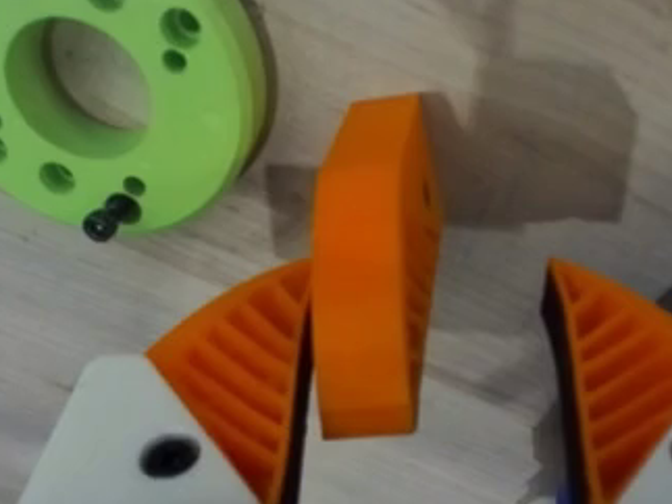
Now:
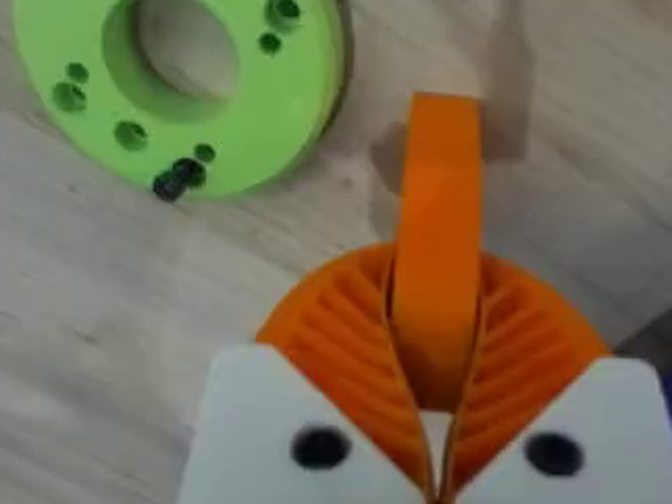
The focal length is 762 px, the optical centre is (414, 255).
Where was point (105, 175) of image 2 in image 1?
[47, 221]
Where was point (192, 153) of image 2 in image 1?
[122, 187]
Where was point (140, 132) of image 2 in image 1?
[67, 172]
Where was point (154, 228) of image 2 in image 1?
[109, 268]
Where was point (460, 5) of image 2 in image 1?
out of view
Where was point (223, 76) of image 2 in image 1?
[137, 102]
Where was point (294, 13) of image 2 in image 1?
[195, 25]
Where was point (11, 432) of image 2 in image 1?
[16, 490]
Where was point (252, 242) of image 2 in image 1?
[212, 272]
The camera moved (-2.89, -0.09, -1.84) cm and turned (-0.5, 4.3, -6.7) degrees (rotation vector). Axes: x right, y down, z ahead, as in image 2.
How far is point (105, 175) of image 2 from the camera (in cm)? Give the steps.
In image 1: (47, 221)
Lens distortion: small
Without the rotation = (47, 221) rotated by (0.5, -4.3, 6.7) degrees = (-19, 165)
Disparity in x = -19 − 105 = -124 px
Pixels from centre = -19 − 414 = -433 px
Depth = (focal length × move right − pixels from centre × move ahead) ÷ disparity = (762 × (-2.89) − (-433) × (-1.84)) ÷ (-124) = (-2202.18 − 796.72) ÷ (-124) = -2998.9 ÷ (-124) = 24.2 cm
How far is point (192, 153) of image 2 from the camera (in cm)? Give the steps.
In image 1: (122, 187)
Lens distortion: small
Without the rotation = (122, 187) rotated by (0.5, -4.3, 6.7) degrees = (65, 140)
Disparity in x = 65 − 192 = -127 px
Pixels from centre = 65 − 414 = -349 px
Depth = (focal length × move right − pixels from centre × move ahead) ÷ disparity = (762 × (-2.89) − (-349) × (-1.84)) ÷ (-127) = (-2202.18 − 642.16) ÷ (-127) = -2844.34 ÷ (-127) = 22.4 cm
